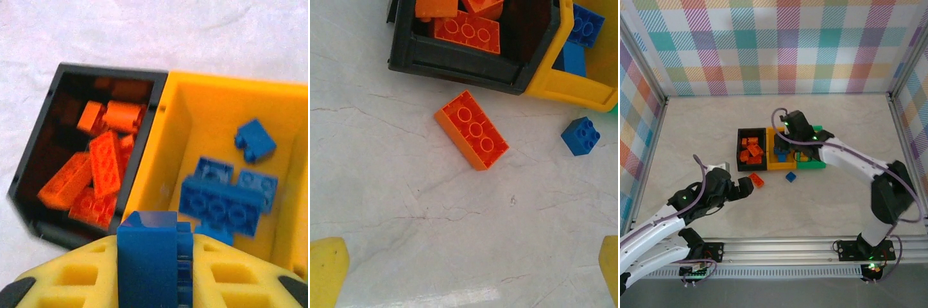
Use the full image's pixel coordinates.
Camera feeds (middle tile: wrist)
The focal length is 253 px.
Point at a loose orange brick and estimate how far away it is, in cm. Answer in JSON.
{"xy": [471, 130], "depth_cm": 22.1}
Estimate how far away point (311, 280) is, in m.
0.074
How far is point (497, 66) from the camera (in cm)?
20.9
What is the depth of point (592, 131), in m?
0.285
